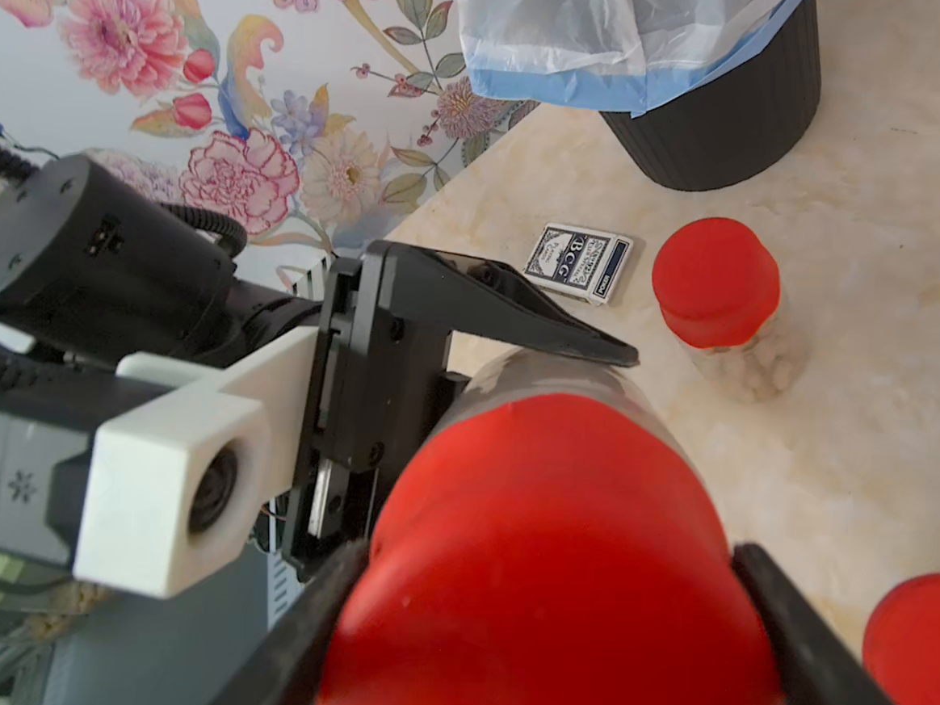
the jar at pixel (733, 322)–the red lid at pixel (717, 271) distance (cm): 2.8
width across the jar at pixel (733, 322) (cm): 6.4
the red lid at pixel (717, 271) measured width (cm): 7.1
